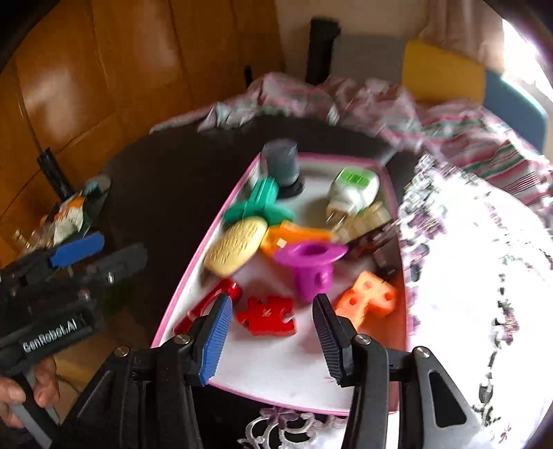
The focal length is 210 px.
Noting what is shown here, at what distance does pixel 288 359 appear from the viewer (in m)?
0.148

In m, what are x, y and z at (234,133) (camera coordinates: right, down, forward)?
(-0.095, -0.280, 0.498)

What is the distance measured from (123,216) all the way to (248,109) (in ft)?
1.627

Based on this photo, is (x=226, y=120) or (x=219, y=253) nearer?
(x=219, y=253)

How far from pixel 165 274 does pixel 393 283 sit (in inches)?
9.54

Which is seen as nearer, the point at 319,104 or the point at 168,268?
the point at 168,268

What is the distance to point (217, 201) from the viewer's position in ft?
1.004

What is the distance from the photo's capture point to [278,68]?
112.1 centimetres

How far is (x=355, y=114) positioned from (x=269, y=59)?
0.969 meters

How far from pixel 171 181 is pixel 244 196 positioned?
0.650ft

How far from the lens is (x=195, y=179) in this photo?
1.186 feet

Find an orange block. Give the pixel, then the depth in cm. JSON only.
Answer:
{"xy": [368, 299], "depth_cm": 15.0}

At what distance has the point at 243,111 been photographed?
1.863ft

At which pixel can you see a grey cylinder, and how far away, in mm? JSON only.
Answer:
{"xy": [280, 162], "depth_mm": 251}

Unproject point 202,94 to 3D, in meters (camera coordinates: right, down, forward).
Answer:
(-0.368, -0.781, 0.892)

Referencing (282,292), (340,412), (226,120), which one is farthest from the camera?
(226,120)

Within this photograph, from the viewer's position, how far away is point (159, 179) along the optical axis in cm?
39.2

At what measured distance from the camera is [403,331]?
13.2cm

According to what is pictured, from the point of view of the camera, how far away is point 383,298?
0.152m

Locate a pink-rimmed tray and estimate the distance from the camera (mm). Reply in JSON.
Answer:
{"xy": [207, 251], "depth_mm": 206}
